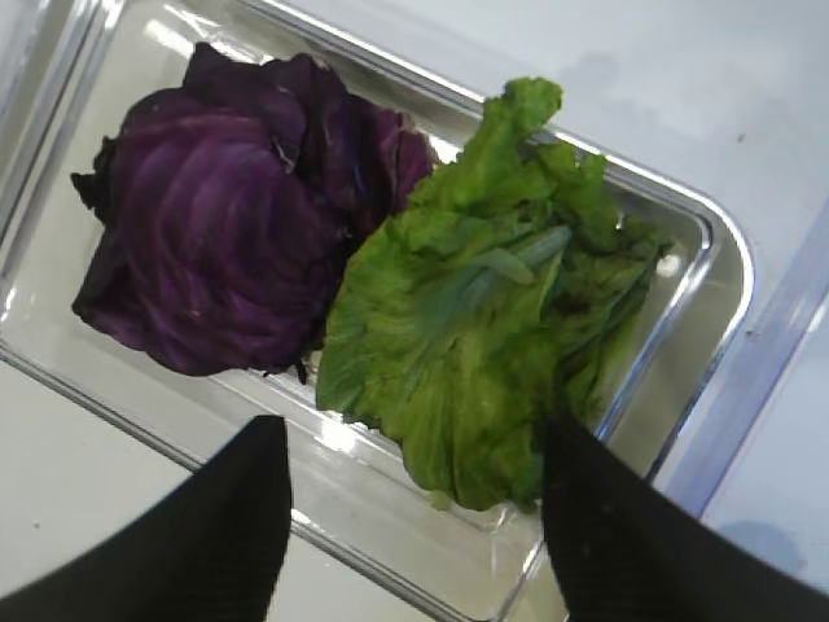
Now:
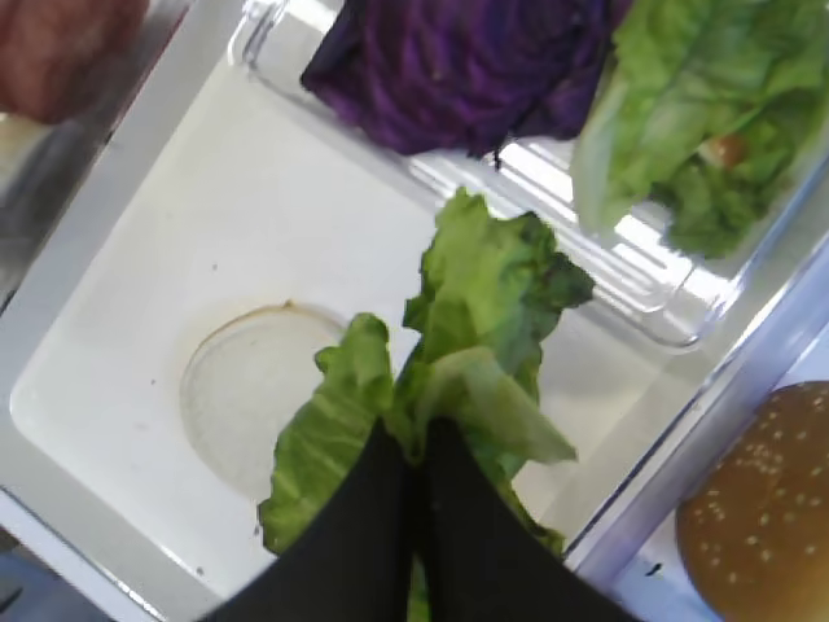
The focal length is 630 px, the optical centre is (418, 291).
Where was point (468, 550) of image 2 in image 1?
on the gripper
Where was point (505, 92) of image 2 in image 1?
[277, 320]
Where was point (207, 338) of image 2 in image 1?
hidden
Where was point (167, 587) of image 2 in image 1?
out of view
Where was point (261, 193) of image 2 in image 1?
[60, 425]
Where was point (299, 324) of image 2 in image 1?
hidden
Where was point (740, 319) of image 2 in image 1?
hidden
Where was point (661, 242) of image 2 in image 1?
hidden
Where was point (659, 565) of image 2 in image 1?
out of view
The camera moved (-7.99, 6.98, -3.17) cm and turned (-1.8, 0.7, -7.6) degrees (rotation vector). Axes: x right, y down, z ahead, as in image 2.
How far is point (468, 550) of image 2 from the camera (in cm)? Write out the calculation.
Match in image 1: it moves with the camera, so can't triangulate
Estimated depth ≈ 7.5 cm
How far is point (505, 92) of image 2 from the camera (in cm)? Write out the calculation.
Match in image 1: (277, 320)
Lens distortion: small
Without the rotation = (277, 320) rotated by (1.8, -0.7, 7.6) degrees = (268, 281)
Parallax in x = 268 - 505 = -237 px
Pixels from centre = 268 - 418 = -150 px
Depth = (focal length * move right - pixels from centre * move ahead) / parallax = (630 * (-7.99) - (-150) * (-3.17)) / (-237) = (-5033.7 - 475.5) / (-237) = -5509.2 / (-237) = 23.2 cm
